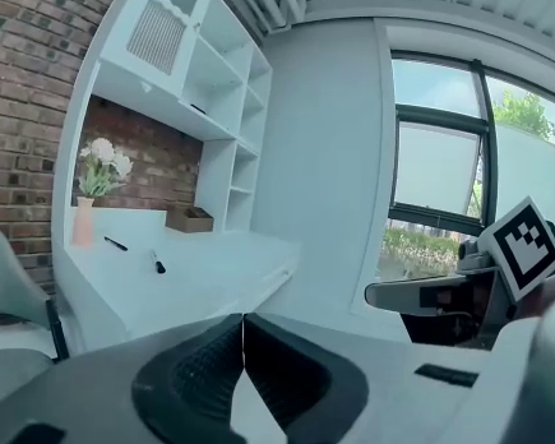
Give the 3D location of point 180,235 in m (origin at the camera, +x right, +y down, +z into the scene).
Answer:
(-0.409, 0.058, 0.748)

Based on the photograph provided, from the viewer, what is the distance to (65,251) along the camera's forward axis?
0.945 ft

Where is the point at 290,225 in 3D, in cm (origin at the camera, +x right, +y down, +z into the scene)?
(9.5, 2.3, 143.0)

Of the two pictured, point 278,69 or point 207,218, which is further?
point 278,69

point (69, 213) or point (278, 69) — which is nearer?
point (69, 213)

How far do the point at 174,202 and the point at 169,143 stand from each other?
32.9 cm

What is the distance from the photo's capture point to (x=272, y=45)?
146.8cm

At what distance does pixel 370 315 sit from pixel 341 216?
745mm

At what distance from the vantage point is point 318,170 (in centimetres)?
137.6

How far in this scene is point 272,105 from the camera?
145.6 centimetres

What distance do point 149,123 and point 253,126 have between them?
0.67 meters

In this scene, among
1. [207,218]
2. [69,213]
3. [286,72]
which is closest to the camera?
[69,213]

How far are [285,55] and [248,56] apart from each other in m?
0.80

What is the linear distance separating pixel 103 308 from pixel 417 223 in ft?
6.12

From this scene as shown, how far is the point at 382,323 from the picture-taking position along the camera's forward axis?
126.4 centimetres

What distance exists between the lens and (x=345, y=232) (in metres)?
1.34

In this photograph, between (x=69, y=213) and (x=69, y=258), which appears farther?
(x=69, y=213)

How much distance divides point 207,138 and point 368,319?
159.9 centimetres

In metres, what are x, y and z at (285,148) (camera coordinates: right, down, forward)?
(0.069, -0.559, 1.432)

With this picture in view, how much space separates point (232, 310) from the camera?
1.557 ft

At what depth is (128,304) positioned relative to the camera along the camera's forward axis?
22.6 centimetres

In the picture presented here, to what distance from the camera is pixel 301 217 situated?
55.48 inches

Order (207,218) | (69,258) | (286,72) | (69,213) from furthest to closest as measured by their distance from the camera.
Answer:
(286,72) → (207,218) → (69,213) → (69,258)
